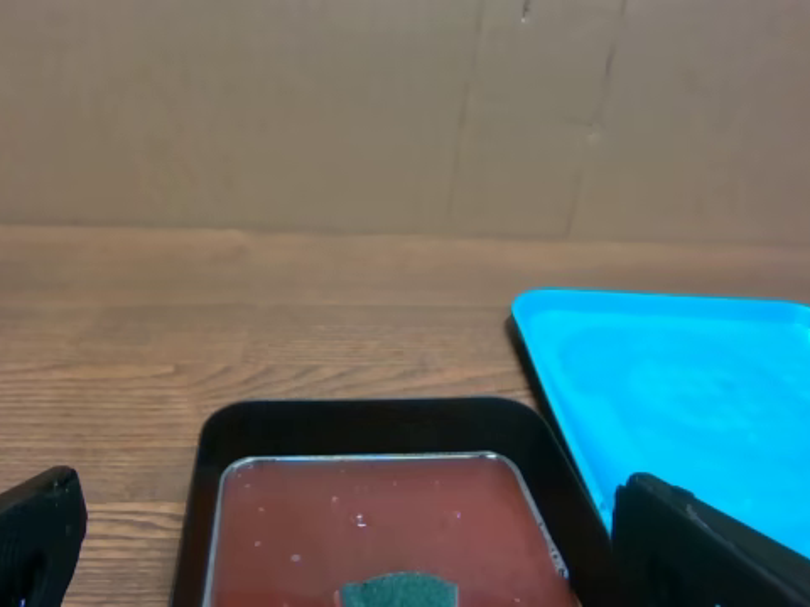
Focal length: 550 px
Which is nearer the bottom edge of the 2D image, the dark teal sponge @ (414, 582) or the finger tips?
the dark teal sponge @ (414, 582)
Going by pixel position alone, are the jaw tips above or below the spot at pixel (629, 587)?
above
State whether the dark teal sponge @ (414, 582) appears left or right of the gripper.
right
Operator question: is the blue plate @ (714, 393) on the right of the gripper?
yes
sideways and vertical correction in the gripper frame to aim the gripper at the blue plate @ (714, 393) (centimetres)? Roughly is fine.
right 26 centimetres, down 16 centimetres
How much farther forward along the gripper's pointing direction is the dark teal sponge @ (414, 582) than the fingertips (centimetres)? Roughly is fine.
8 centimetres
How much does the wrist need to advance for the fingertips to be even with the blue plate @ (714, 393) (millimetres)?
258 millimetres
